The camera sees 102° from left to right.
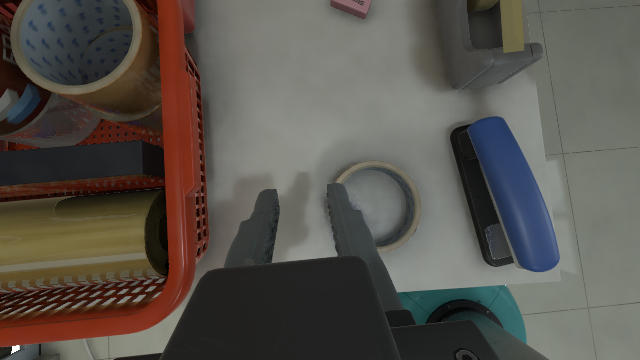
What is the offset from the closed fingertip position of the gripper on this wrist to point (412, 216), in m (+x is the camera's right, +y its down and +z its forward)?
(0.101, 0.024, 0.086)

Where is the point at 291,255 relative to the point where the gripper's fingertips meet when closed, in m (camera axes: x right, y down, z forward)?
(-0.018, 0.066, 0.101)

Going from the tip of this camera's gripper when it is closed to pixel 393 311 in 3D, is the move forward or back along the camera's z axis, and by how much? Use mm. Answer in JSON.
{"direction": "back", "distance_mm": 95}

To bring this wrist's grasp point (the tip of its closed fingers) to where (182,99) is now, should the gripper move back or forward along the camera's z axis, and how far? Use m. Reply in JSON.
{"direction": "forward", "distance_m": 0.019}

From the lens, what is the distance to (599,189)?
1.04 metres

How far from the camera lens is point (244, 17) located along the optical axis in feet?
0.94

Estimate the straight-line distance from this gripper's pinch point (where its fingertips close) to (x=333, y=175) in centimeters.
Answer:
11.3

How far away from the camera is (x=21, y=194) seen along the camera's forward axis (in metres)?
0.25

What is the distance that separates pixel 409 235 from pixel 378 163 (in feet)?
0.24

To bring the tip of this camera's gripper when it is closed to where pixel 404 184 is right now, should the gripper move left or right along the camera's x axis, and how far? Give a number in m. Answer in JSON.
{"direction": "right", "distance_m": 0.095}

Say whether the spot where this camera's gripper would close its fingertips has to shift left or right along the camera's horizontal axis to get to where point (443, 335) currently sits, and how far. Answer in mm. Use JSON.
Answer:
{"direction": "right", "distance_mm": 37}

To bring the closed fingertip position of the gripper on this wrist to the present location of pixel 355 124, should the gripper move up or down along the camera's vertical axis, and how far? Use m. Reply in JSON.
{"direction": "up", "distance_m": 0.071}

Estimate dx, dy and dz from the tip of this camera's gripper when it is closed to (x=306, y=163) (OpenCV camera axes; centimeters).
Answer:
(-0.3, -2.9, 10.9)

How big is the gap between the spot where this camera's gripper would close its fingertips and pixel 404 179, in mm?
127

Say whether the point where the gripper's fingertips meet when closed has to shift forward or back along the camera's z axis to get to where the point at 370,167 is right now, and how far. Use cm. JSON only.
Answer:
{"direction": "forward", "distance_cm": 8.8}

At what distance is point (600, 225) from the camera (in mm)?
1029

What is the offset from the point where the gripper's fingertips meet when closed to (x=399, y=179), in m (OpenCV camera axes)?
(0.091, -0.012, 0.095)

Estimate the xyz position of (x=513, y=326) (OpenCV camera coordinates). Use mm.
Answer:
(446, 338, 604)

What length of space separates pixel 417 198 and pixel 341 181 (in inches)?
2.96
